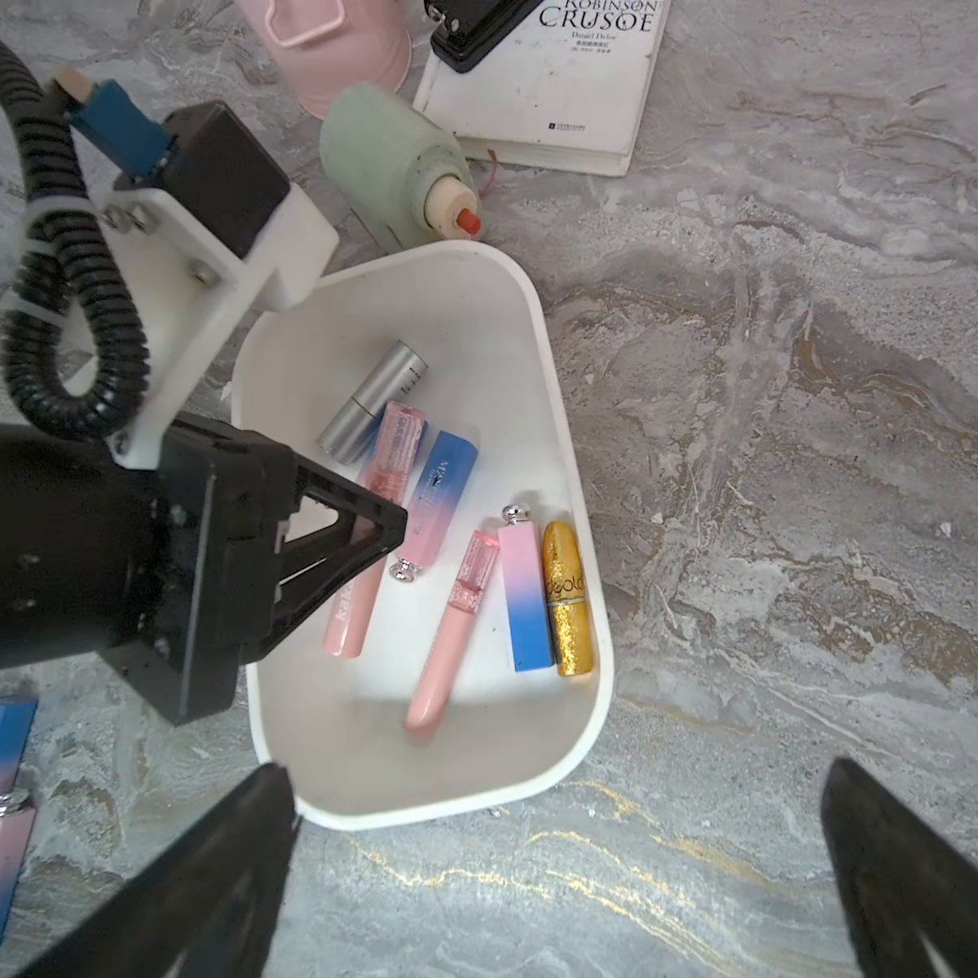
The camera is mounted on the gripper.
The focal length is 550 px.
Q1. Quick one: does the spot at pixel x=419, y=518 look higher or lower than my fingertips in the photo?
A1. In the photo, the spot at pixel x=419, y=518 appears higher than the fingertips.

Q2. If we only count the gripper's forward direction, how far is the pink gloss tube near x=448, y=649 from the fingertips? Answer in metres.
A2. 0.159 metres in the pointing direction.

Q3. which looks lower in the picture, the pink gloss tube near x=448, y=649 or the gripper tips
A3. The gripper tips are lower in the picture.

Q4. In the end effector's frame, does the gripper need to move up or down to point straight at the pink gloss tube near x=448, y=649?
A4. The gripper should go down.

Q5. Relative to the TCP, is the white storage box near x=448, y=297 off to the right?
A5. No

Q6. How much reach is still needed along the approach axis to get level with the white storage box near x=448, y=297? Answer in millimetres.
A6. The white storage box near x=448, y=297: 258 millimetres.

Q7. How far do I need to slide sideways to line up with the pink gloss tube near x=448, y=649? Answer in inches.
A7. 2.5 inches left, roughly.

